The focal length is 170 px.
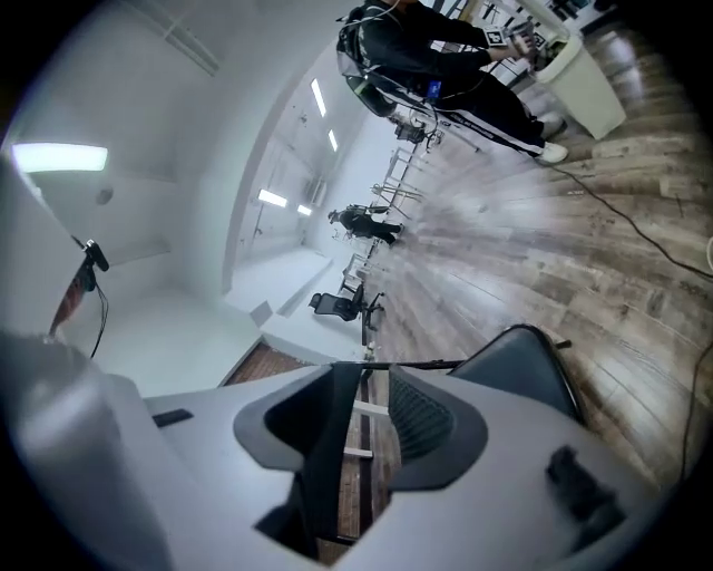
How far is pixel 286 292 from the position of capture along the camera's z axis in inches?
115.24

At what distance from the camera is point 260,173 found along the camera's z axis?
2997 millimetres

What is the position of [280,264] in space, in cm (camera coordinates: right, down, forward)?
(-203.5, -50.4, 406.7)

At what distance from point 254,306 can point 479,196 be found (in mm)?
2611

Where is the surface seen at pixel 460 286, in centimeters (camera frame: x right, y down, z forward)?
(69.8, 1.1, 105.3)

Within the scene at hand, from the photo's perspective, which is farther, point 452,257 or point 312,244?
point 312,244

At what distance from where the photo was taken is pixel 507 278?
0.691 metres

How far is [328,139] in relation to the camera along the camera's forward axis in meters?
4.466

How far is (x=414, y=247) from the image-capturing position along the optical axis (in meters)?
2.238

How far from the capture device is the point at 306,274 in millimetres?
4161

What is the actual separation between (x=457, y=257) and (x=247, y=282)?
3092mm

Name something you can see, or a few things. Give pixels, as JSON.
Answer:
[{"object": "seat", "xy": [524, 369]}]

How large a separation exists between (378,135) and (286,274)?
17.485 ft

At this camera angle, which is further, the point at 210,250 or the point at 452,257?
the point at 210,250

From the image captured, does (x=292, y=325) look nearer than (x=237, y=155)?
No

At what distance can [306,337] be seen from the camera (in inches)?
80.44

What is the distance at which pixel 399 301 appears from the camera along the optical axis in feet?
6.773

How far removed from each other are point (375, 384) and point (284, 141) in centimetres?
521.9
